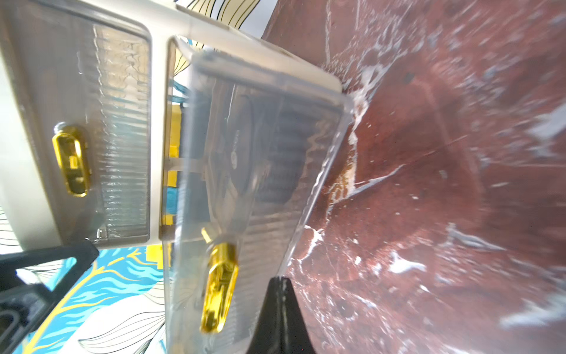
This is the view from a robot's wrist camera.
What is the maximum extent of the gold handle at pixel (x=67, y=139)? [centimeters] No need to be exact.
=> 5
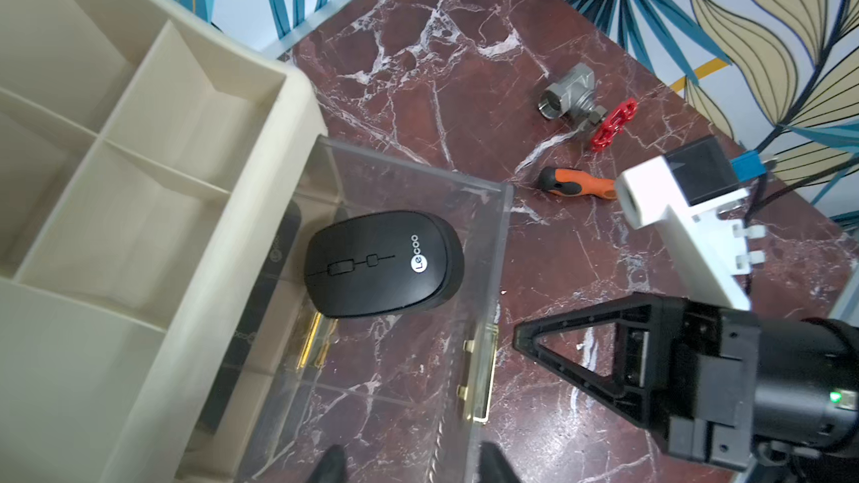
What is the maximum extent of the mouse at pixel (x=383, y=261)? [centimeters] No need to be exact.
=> 10
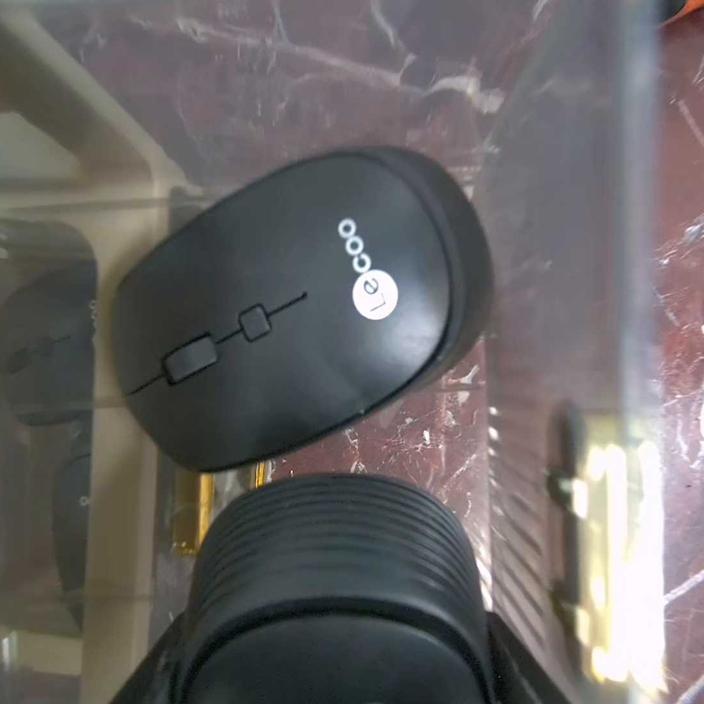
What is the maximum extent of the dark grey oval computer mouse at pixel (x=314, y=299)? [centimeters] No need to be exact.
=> 10
